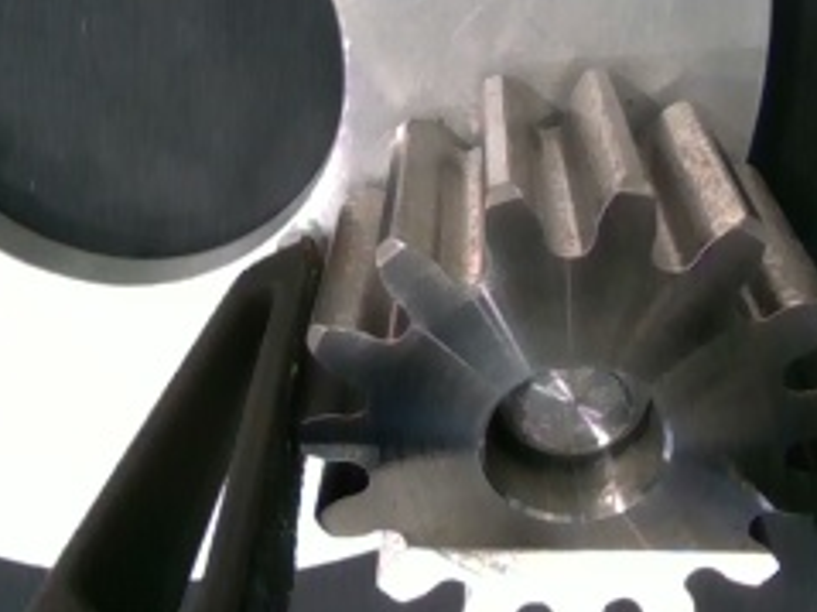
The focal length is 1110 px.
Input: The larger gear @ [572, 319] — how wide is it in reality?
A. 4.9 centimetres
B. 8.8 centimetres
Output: A
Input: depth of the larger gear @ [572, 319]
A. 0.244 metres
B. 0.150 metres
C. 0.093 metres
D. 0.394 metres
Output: C
